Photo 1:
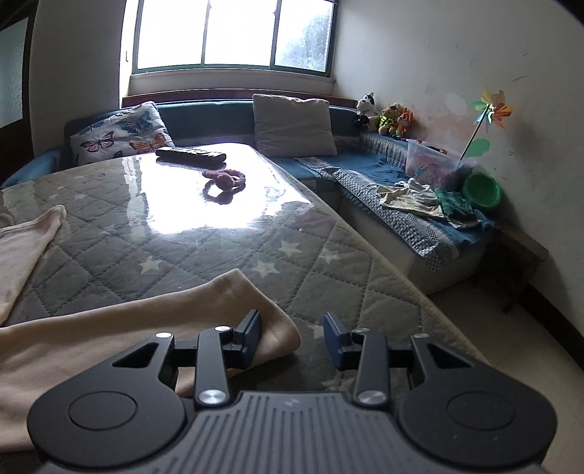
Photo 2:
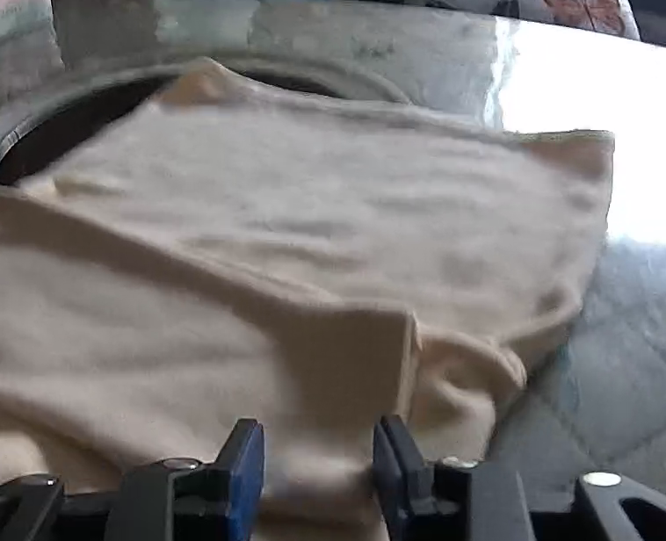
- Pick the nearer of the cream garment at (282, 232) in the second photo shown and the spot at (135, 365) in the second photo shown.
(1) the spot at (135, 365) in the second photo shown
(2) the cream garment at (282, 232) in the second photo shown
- (1)
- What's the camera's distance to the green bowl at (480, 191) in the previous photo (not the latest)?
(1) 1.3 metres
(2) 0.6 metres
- (1)
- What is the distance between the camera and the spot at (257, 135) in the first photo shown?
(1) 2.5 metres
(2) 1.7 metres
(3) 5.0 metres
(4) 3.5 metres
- (2)
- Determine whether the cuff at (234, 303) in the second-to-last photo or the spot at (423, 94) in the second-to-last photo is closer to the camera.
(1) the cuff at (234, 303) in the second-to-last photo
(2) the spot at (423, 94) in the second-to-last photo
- (1)
